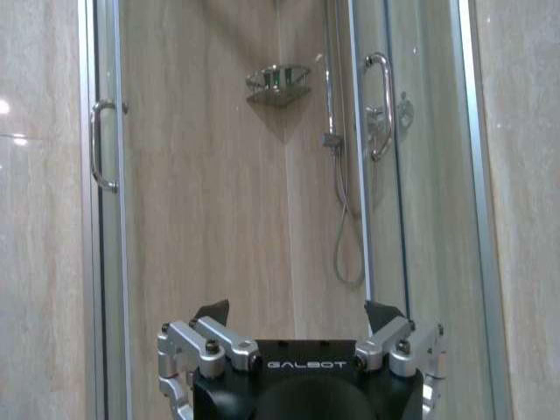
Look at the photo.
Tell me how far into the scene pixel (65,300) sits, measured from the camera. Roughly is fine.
91 centimeters or so.

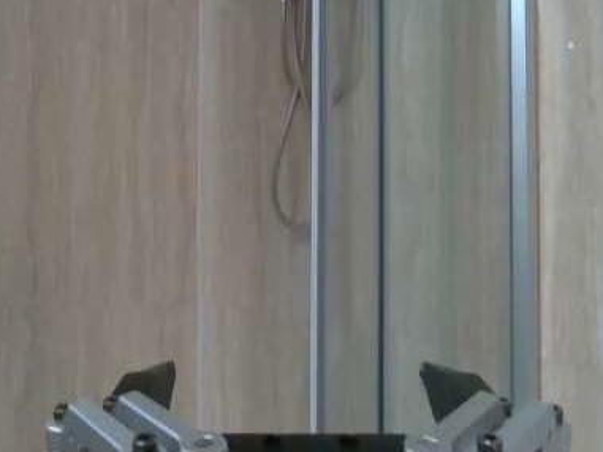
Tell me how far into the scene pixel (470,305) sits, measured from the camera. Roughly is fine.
87 centimeters or so.

